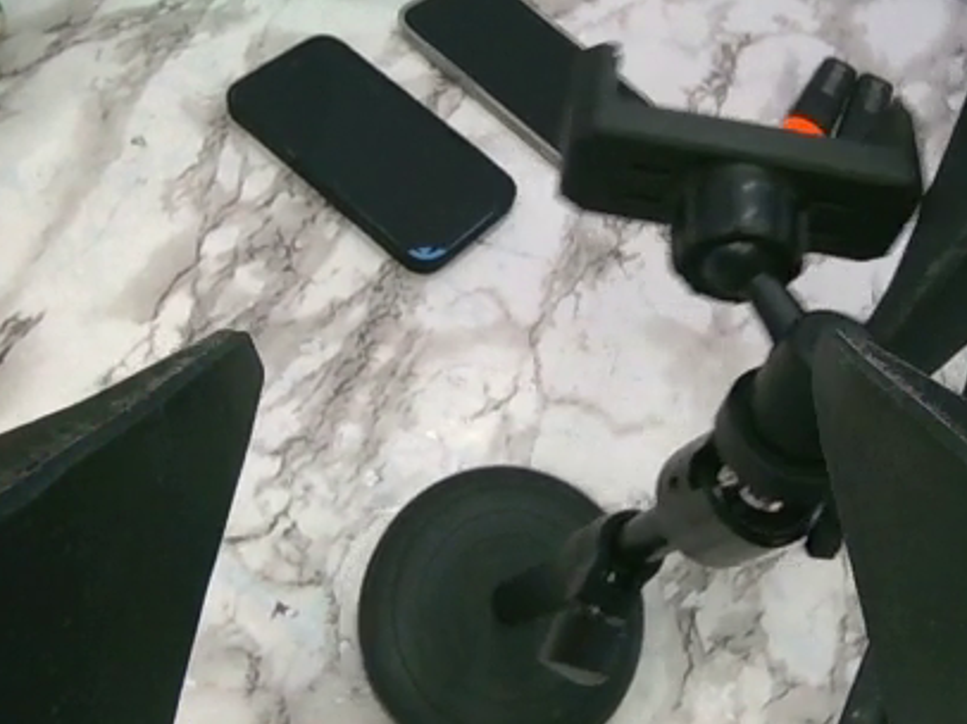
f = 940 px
Check whether the phone near (422,194) sits less than 44 cm away from the jaw tips. Write 1 for yes and 0 for no.
1
Is the gripper going to be short of the marble even after moving 40 cm in the direction it points? Write 1 for yes and 0 for no.
0
Looking at the image, does the marble sit to the right of the end effector? Write 1 for yes and 0 for no.
0
